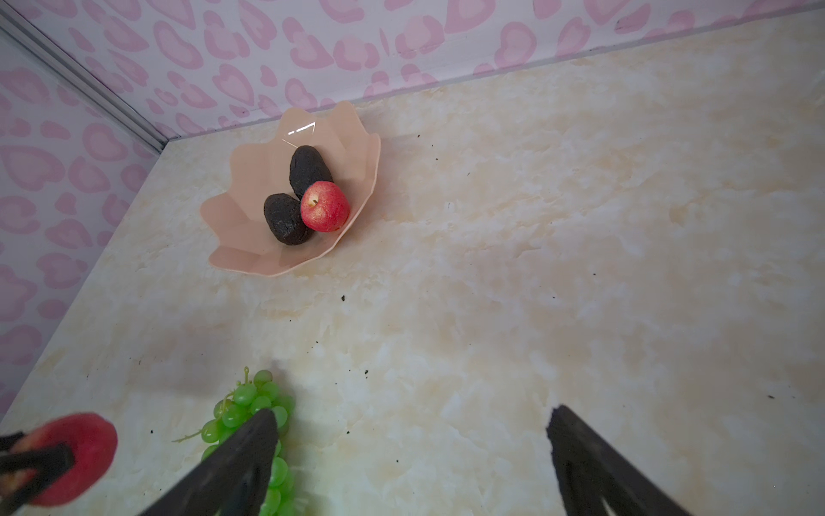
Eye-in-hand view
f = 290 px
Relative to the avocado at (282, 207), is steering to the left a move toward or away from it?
toward
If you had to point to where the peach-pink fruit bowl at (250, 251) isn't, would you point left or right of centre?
right
